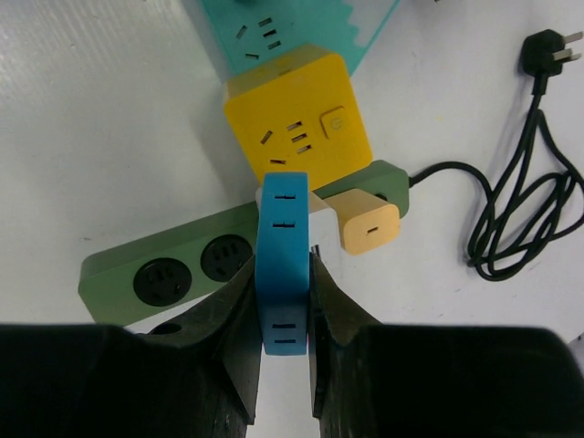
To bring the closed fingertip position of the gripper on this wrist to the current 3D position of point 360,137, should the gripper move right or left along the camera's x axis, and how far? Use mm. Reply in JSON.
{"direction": "right", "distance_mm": 36}

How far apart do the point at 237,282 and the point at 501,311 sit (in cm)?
49.0

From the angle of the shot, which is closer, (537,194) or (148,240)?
(148,240)

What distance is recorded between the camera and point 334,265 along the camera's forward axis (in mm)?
214

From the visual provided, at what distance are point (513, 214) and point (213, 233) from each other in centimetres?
34.7

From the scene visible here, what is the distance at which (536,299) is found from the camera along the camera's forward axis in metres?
0.510

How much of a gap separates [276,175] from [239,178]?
0.136m

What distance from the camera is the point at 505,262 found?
43.9 cm

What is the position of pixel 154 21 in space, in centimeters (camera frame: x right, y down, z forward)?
(-8.3, -11.3, 20.5)

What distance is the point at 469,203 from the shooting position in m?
0.372

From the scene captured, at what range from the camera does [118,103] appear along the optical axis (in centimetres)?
21.3

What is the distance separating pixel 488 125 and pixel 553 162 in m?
0.124

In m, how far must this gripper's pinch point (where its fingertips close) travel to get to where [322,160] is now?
0.058

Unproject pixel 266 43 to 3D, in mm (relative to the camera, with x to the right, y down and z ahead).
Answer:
(-18, -98, 201)

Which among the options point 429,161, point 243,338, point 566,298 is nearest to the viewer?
point 243,338

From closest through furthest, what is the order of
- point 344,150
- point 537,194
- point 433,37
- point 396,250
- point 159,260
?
point 344,150 → point 159,260 → point 433,37 → point 396,250 → point 537,194

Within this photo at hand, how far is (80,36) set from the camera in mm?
194

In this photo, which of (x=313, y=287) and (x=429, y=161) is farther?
(x=429, y=161)

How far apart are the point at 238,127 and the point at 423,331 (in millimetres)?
146

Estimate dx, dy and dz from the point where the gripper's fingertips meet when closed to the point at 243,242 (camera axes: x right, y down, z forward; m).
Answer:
(-0.033, -0.001, 0.099)

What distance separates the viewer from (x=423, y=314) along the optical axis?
41.5 cm

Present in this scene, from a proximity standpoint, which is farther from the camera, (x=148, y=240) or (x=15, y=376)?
(x=148, y=240)

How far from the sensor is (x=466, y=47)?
0.297 metres

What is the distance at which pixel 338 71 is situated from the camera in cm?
15.9

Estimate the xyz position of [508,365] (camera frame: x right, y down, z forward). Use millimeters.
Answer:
(19, 14, 32)

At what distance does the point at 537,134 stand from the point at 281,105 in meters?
0.333

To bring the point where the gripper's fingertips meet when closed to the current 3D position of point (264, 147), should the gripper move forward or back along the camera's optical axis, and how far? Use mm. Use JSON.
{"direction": "forward", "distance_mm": 22}
